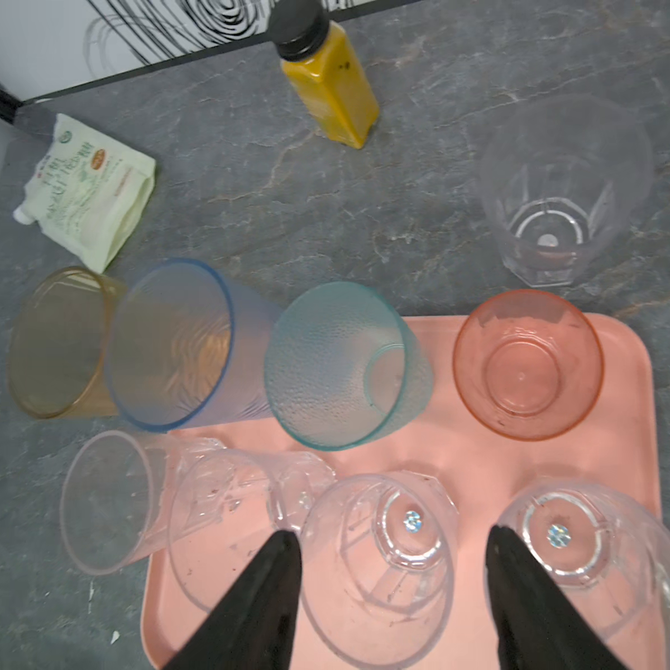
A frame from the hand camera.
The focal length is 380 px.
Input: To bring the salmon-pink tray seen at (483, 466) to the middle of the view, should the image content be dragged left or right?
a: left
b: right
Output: a
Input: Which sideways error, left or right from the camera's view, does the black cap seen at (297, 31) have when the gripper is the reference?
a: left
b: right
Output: a
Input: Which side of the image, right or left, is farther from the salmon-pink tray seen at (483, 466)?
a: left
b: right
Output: a
